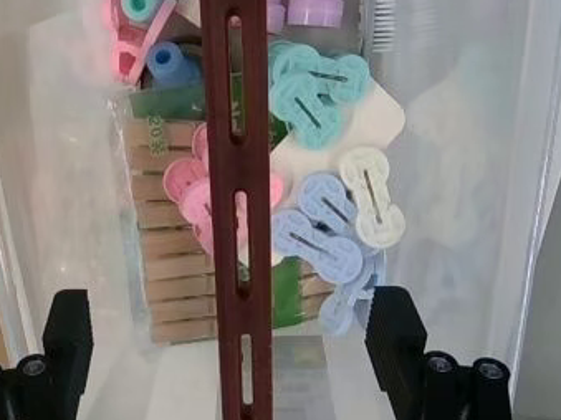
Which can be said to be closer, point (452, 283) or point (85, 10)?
point (85, 10)

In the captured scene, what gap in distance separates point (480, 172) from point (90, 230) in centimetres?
23.0

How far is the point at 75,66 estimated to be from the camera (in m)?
0.342

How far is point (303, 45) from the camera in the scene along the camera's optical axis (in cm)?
31.8

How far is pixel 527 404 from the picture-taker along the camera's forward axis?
1.141 meters

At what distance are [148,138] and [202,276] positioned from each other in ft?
0.275

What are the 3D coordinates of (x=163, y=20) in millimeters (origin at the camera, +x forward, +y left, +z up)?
(323, 59, 94)

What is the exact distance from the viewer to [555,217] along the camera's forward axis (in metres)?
1.023

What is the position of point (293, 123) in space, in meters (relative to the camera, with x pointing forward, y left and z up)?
(0.329, -0.006, 0.043)

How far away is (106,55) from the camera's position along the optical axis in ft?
1.114

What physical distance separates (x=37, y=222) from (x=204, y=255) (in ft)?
0.376

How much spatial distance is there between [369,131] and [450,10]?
0.070m

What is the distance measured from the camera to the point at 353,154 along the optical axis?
0.352 m

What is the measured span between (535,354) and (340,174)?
88.0 centimetres

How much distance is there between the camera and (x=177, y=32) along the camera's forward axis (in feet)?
1.091

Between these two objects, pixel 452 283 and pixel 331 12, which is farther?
pixel 452 283

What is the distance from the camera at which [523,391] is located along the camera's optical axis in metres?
1.133

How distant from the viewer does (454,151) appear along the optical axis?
0.378 metres

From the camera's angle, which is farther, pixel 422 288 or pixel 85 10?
pixel 422 288

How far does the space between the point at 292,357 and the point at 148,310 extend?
0.088 metres

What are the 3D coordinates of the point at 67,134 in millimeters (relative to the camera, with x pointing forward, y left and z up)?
(360, 122, 43)
